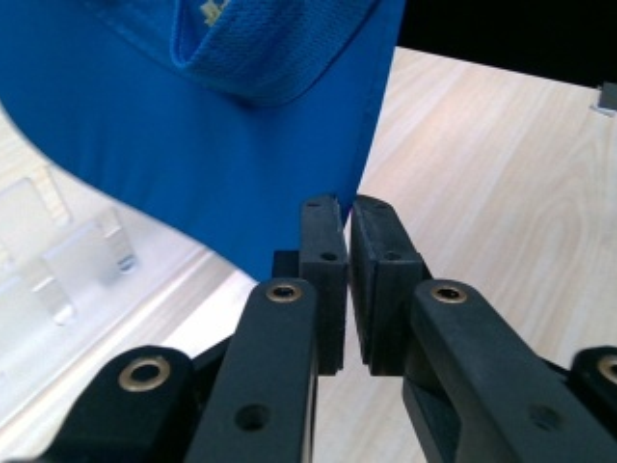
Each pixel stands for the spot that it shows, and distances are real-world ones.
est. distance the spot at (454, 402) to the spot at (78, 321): 0.210 meters
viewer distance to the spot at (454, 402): 0.060 meters
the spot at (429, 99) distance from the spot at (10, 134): 0.389 meters
